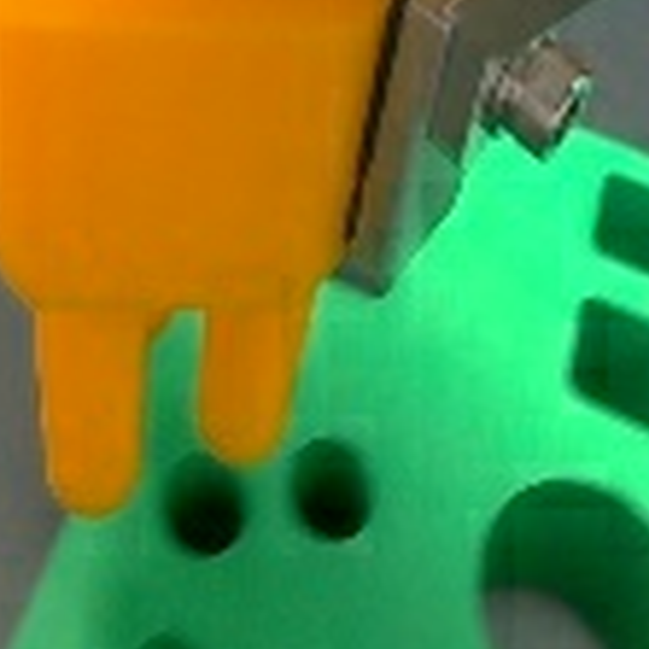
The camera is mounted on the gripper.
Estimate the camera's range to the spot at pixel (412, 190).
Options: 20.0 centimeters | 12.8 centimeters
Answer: 12.8 centimeters
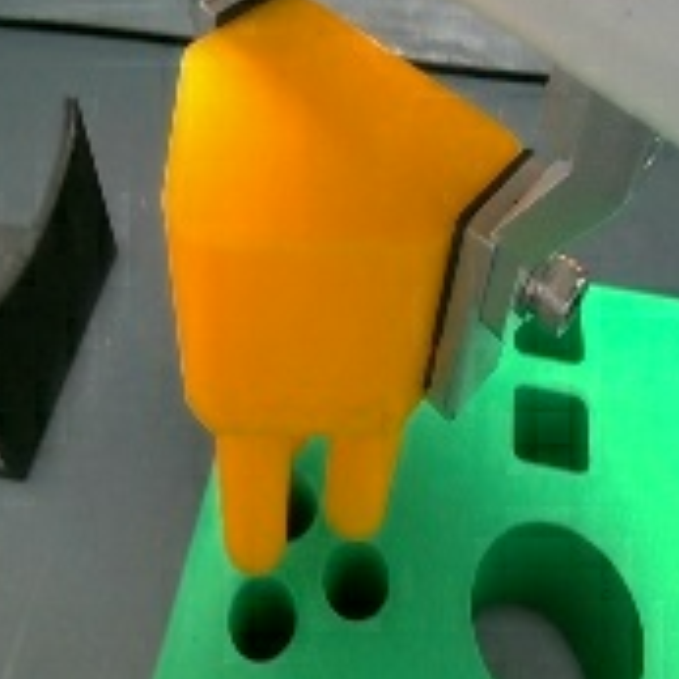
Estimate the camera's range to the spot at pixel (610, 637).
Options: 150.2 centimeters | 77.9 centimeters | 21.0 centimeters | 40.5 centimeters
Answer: 21.0 centimeters
